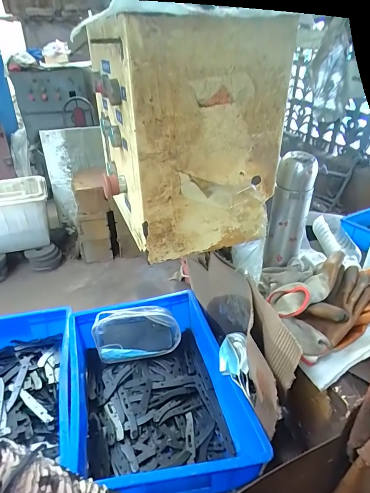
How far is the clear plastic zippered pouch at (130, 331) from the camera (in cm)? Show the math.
Edges: (93, 339), (179, 327)
Physical span ≈ 21.0 cm
Span in pixels = √((179 − 93)² + (339 − 327)²) = 87 px
Focal length ≈ 330 px
Depth = focal length × physical span ÷ span in pixels = 330 × 21.0 ÷ 87 = 79.7 cm
